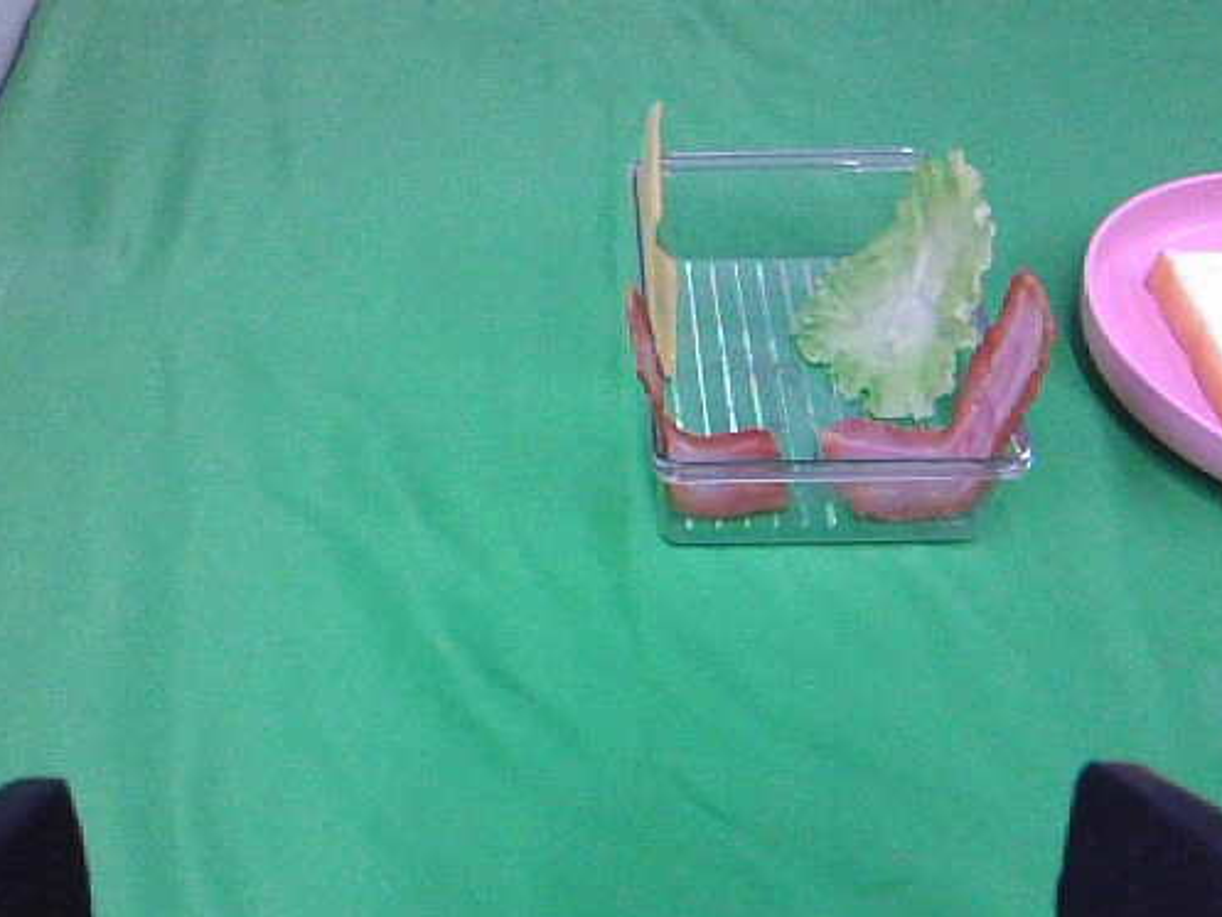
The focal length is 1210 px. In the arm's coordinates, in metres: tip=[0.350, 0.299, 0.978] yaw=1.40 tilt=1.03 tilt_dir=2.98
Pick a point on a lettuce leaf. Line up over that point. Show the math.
Lettuce leaf: pixel (891, 318)
Where the gripper would land: below the picture
Gap right in the picture ≈ 0.139 m
Gap up in the picture ≈ 0.346 m
Picture right, in the arm's axes = (cos(yaw), sin(yaw)) = (cos(1.40), sin(1.40)) = (0.170, 0.985)
Picture up, in the arm's axes = (-sin(yaw), cos(yaw)) = (-0.985, 0.170)
Move = gap right · picture right + gap up · picture up = 0.139 · (0.170, 0.985) + 0.346 · (-0.985, 0.170) = (-0.317, 0.196) m
Goal = tip + move = (0.350, 0.299) + (-0.317, 0.196) = (0.033, 0.495) m
Distance to move = √((-0.317)² + 0.196²) = 0.373 m
Lined up before the move (within 0.02 m)? 0.373 ≥ 0.02, so no
